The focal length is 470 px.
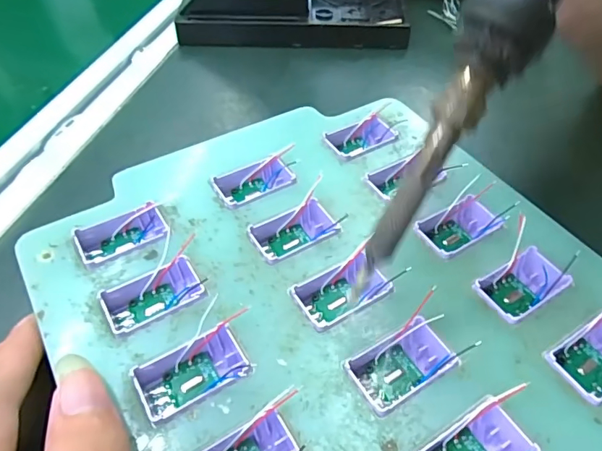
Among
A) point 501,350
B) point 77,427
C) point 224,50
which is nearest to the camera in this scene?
point 77,427

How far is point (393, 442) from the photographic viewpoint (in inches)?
5.05

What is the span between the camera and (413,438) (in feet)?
0.423

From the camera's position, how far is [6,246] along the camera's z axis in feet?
0.700

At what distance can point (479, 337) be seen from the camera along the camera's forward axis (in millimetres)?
149

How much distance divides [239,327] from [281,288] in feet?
0.065

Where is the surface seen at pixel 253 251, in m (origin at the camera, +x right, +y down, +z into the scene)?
(-0.017, 0.010, 0.174)

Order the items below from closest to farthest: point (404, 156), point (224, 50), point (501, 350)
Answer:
point (501, 350) < point (404, 156) < point (224, 50)

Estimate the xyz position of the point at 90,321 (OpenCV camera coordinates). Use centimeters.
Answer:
(-6.8, 3.1, 15.5)

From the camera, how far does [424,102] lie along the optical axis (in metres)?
0.291

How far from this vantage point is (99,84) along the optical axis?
0.988 ft

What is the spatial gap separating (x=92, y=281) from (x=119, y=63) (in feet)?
0.673

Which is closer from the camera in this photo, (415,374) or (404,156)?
(415,374)

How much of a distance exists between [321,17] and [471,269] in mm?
250

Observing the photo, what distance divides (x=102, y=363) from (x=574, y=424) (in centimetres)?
14.0

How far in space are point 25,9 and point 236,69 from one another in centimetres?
108.0

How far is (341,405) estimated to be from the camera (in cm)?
13.5

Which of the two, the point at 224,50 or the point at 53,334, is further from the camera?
the point at 224,50

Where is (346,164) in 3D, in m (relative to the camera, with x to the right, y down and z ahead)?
(0.020, -0.026, 0.205)

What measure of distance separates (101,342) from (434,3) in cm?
34.6

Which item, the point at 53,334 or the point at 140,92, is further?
the point at 140,92

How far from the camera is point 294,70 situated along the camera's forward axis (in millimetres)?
316

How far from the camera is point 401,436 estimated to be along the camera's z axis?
129 mm
